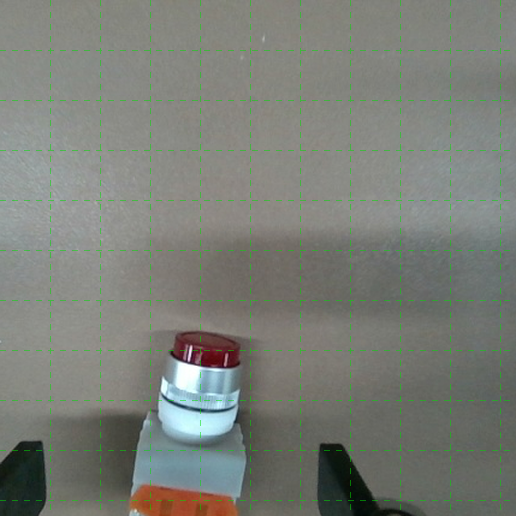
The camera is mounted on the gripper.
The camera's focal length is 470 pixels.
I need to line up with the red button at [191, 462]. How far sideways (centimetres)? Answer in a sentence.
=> It's 0.4 cm right.
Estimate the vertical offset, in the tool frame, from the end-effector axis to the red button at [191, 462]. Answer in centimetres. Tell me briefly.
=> 0.6 cm up in the wrist view.
